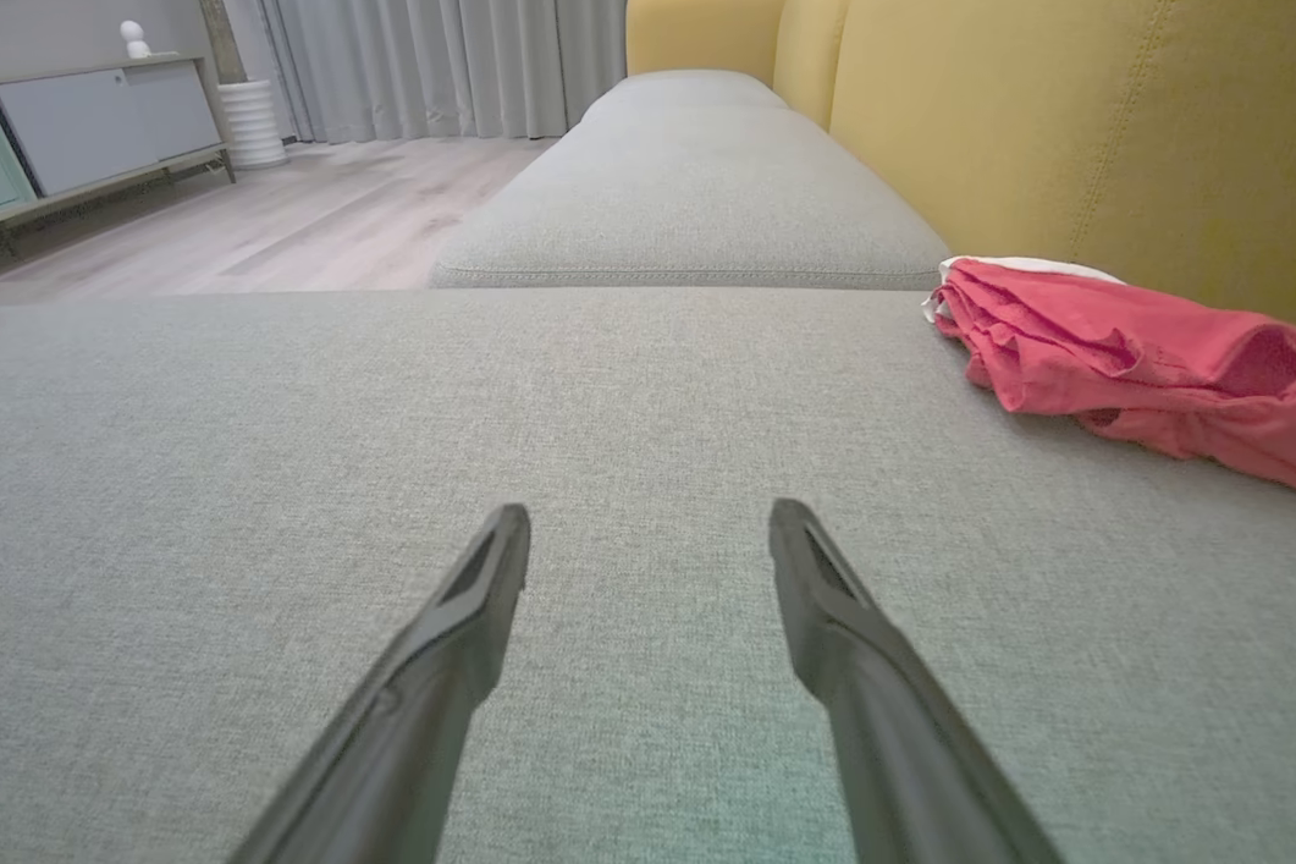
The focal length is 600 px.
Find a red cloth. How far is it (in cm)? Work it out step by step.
Location: (1191, 379)
Opposite edges: (1155, 449), (1197, 305)
Apparent size = sqrt((1197 - 1155)^2 + (449 - 305)^2) = 150 px
True size ≈ 6.0 cm
Depth = focal length * true size / apparent size = 600 * 6.0 / 150 = 24.0 cm
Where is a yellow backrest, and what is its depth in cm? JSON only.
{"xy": [1158, 132], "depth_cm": 43.6}
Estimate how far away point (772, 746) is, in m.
0.153
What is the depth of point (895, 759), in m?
0.066
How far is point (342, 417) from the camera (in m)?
0.264
